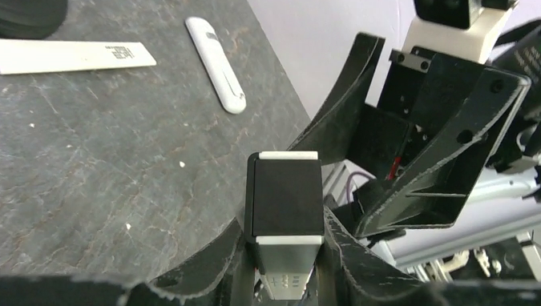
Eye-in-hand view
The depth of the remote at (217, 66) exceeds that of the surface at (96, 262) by 237 mm.
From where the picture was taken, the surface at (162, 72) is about 398 mm away.
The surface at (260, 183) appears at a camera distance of 102 mm.
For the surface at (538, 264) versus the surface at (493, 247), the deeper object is the surface at (493, 247).
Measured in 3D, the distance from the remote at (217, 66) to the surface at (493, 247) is 1190 mm.
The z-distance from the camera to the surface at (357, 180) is 796 mm.
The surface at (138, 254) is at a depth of 270 mm.
